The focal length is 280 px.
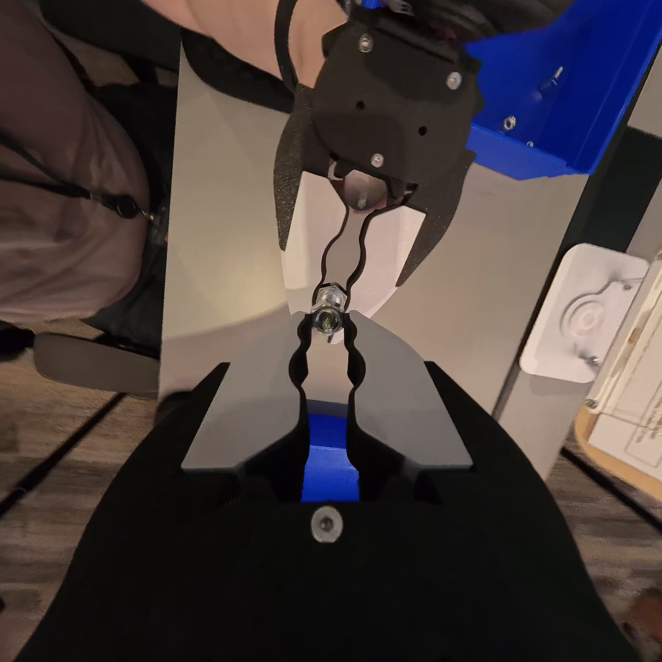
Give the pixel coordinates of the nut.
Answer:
(329, 296)

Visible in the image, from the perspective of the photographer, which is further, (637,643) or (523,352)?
(637,643)

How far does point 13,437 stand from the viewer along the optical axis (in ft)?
3.823

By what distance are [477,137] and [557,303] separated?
31.4 centimetres

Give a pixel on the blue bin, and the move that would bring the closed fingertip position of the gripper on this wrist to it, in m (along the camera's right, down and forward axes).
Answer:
[559,118], offset (0.302, -0.274, 0.221)

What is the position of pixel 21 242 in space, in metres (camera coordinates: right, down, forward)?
(-0.335, -0.096, 0.301)

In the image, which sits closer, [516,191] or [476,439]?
[476,439]

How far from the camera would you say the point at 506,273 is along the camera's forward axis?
44.4 centimetres

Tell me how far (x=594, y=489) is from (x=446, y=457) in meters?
2.346

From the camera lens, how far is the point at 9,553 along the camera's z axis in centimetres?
131.7

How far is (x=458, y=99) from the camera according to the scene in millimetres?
121

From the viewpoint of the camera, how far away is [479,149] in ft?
1.119

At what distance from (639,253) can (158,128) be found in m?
0.814

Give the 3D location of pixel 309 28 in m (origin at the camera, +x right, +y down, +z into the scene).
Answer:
(-0.014, -0.193, 0.177)

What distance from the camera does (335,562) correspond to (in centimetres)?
4.6

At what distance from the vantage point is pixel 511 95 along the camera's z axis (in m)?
0.371

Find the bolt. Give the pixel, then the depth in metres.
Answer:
(327, 319), 0.141 metres

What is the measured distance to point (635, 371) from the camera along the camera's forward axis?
33.3cm

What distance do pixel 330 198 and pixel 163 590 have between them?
14.7 cm

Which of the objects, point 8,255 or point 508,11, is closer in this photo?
point 508,11
